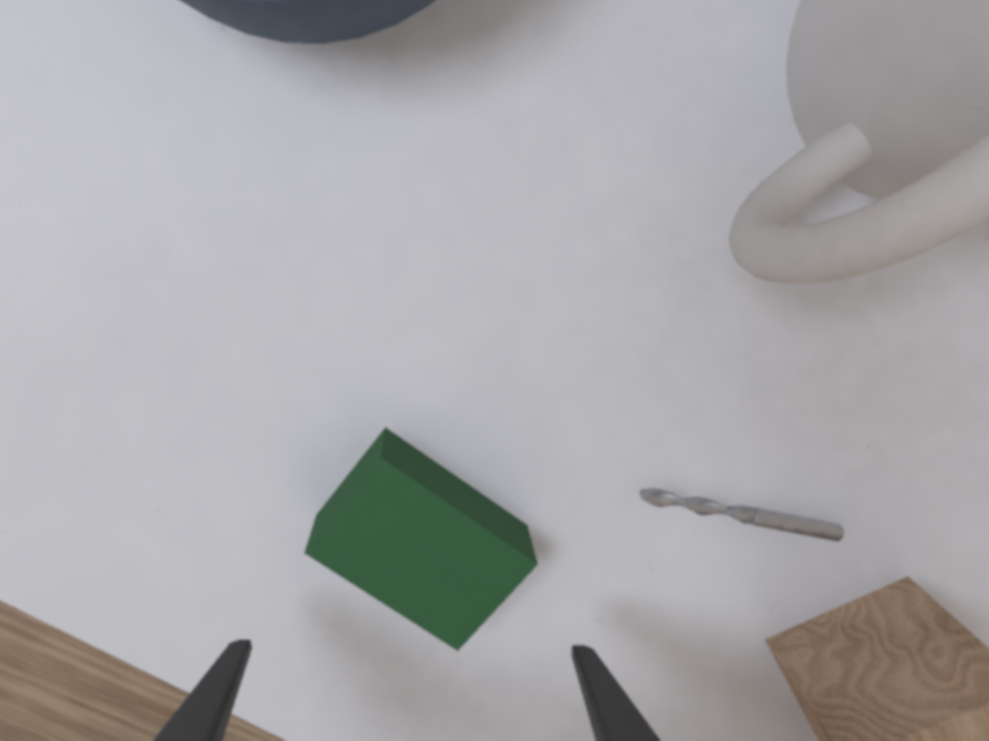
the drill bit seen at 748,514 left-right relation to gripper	right
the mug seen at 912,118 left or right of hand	right
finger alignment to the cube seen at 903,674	122 millimetres to the right / 10 millimetres down
